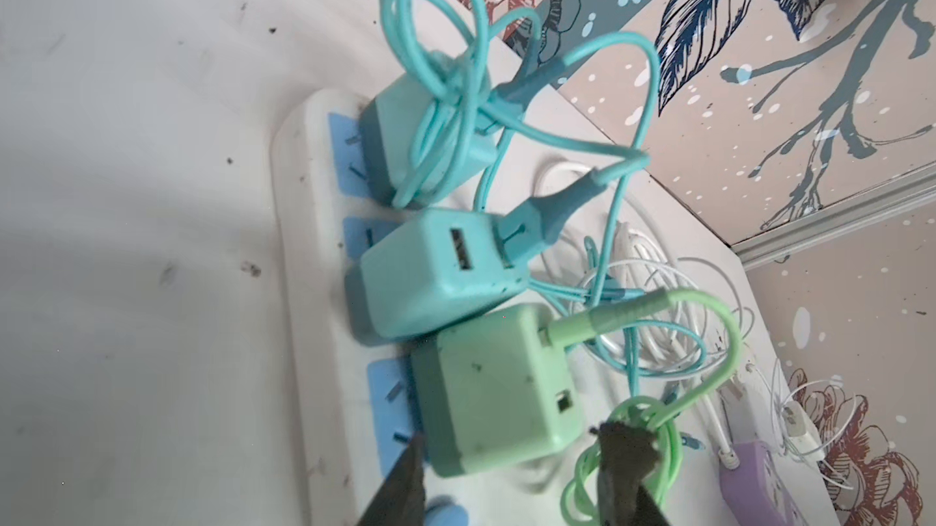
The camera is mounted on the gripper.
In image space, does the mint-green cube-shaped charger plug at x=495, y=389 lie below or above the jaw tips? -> In the picture, the mint-green cube-shaped charger plug at x=495, y=389 is above the jaw tips.
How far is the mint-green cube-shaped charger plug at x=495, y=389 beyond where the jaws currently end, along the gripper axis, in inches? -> Estimated 1.3 in.
